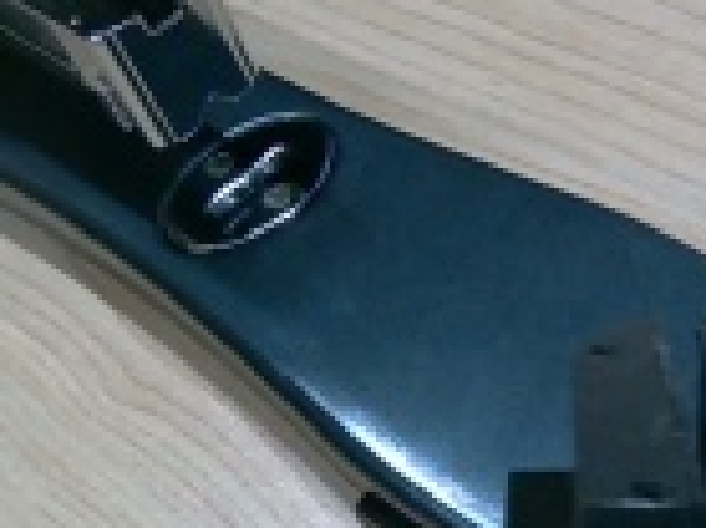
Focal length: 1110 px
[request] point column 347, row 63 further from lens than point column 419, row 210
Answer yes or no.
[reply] yes
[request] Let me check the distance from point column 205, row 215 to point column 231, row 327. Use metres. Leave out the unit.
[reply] 0.020
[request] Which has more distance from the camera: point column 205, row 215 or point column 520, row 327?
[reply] point column 205, row 215
